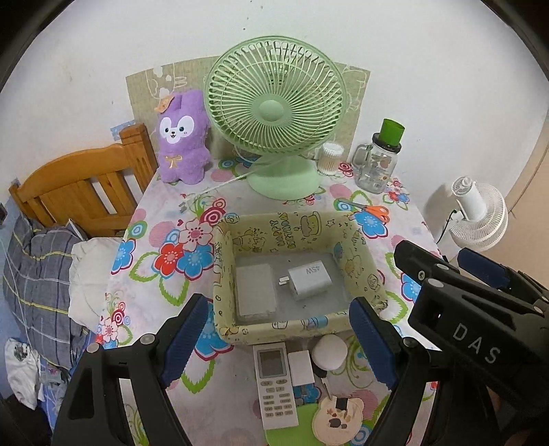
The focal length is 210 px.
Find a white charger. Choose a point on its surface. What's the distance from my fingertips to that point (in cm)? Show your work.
Where the fingertips would meet: at (276, 294), depth ≈ 13.1 cm
White charger: at (307, 278), depth ≈ 30.0 cm
Forward = object depth − fingertip depth = 30.0 − 13.1 = 16.9 cm
Right of the fingertips ≈ 4.5 cm
Down from the fingertips ≈ 2.1 cm
Straight-line distance = √(forward² + right² + down²) = √(16.9² + 4.5² + 2.1²) = 17.6 cm
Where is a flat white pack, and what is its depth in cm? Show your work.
Location: (256, 292)
Edges: (237, 293), (275, 290)
Size in pixels = √((275 − 237)² + (293 − 290)²) = 38 px
Physical size ≈ 5.4 cm
Distance = focal length × physical size ÷ size in pixels = 210 × 5.4 ÷ 38 = 29.8 cm
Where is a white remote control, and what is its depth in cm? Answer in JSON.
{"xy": [276, 386], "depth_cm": 21.9}
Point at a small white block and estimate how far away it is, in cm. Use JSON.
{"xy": [301, 369], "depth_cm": 22.3}
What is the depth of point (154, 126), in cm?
43.0
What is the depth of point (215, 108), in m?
0.275
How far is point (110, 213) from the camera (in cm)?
63.4
